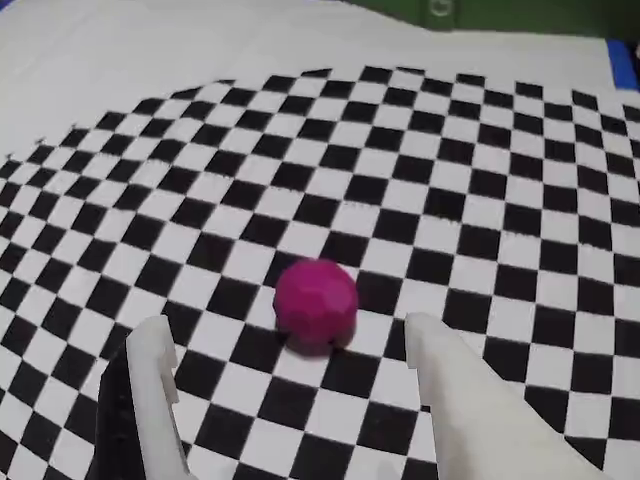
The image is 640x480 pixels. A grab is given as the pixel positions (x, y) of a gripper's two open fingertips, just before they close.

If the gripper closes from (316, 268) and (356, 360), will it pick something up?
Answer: Yes

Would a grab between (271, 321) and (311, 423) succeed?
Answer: No

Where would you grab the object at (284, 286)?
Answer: [[250, 325], [384, 309]]

